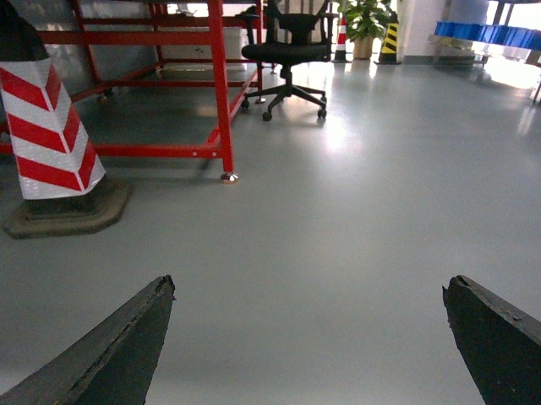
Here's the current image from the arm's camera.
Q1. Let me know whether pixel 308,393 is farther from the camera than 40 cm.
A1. Yes.

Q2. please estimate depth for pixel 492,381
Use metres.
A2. Looks like 0.082 m.

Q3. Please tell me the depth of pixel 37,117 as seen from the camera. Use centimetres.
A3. 102.9 cm.

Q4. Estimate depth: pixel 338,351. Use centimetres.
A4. 76.0 cm, roughly.

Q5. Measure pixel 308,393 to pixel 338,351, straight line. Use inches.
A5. Around 4.7 in, point to point.

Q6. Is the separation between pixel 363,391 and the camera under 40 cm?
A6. No.

